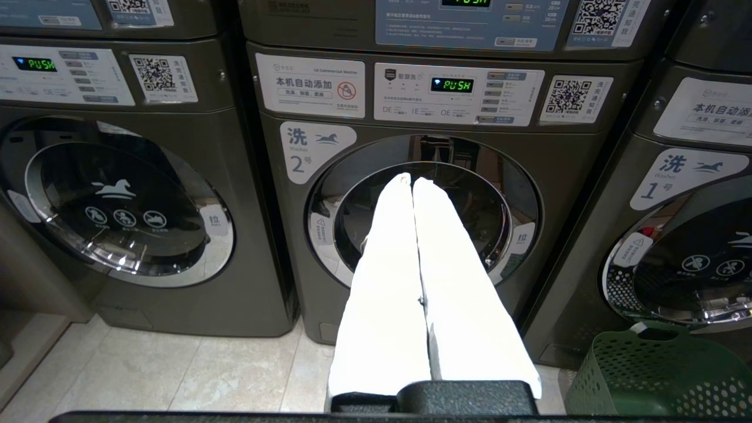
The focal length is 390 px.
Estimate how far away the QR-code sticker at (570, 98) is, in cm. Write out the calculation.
True size: about 10.2 cm
Edge pixels: (546, 98), (603, 100)
Size in pixels = sqrt((603 - 546)^2 + (100 - 98)^2) = 57 px
Depth = focal length * true size / size in pixels = 390 * 10.2 / 57 = 69.8 cm
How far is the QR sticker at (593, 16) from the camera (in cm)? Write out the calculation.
True size: about 6.5 cm
Edge pixels: (576, 16), (619, 18)
Size in pixels = sqrt((619 - 576)^2 + (18 - 16)^2) = 43 px
Depth = focal length * true size / size in pixels = 390 * 6.5 / 43 = 59.0 cm
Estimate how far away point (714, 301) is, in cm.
94.4
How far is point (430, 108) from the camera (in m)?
0.682
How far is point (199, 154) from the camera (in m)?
0.808
